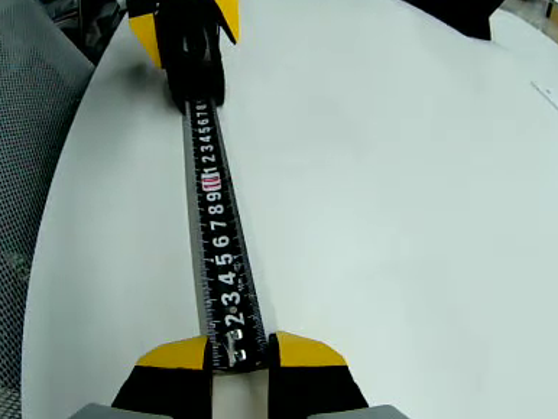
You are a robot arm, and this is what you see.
[request] distance camera the spot at pixel column 444, row 262
[reply] 15.5cm
[request] I want to know how far the spot at pixel column 58, row 324 is from the camera.
[reply] 12.4cm
[request] What's the range from the camera to the spot at pixel column 86, row 282?
[reply] 14.1cm
[request] Distance from the spot at pixel column 58, row 324 to the spot at pixel column 444, row 262?
[reply] 21.3cm
[request] Looking at this photo, what's the depth of the spot at pixel column 493, row 189?
[reply] 18.7cm
